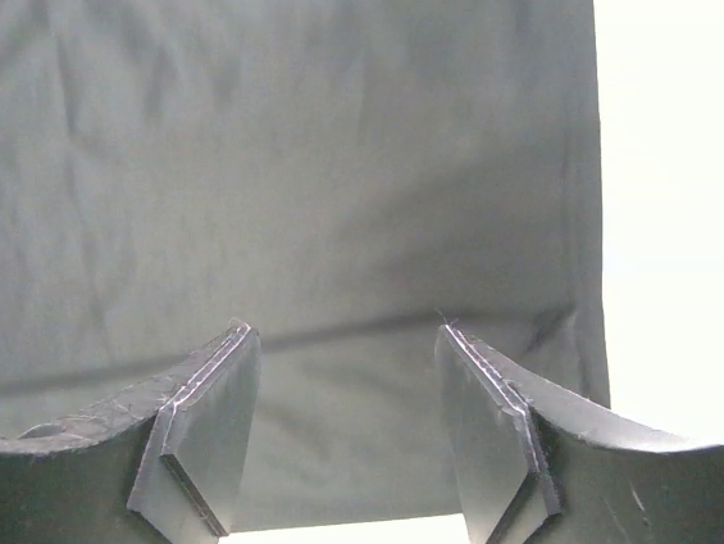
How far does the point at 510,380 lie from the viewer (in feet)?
0.323

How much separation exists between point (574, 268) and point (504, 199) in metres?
0.053

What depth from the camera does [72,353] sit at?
27.6cm

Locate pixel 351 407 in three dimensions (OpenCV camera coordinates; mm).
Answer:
(-6, 75, 281)

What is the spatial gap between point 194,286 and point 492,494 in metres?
0.211

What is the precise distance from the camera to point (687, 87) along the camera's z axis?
9.77 inches

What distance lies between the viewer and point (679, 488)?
0.046 m

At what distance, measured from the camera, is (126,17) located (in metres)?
0.243

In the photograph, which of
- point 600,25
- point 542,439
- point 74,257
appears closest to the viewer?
point 542,439

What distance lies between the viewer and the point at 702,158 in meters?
0.255

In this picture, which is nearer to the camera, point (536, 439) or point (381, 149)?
point (536, 439)

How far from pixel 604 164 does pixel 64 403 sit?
32.1 cm

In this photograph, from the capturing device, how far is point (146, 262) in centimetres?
26.7

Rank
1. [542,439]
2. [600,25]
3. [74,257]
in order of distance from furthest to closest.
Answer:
1. [74,257]
2. [600,25]
3. [542,439]

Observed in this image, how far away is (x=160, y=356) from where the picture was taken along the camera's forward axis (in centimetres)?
27.6

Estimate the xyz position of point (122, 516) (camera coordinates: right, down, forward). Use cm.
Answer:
(-3.0, 3.1, 6.2)

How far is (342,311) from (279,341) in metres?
0.039

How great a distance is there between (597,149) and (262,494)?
0.263 meters

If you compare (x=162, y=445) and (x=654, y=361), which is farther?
(x=654, y=361)

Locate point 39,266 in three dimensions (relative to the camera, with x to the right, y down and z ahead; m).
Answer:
(-0.176, -0.003, 0.267)

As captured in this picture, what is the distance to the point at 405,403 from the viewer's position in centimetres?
28.0

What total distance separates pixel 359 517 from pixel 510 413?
24.3 centimetres

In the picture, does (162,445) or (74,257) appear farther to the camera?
(74,257)
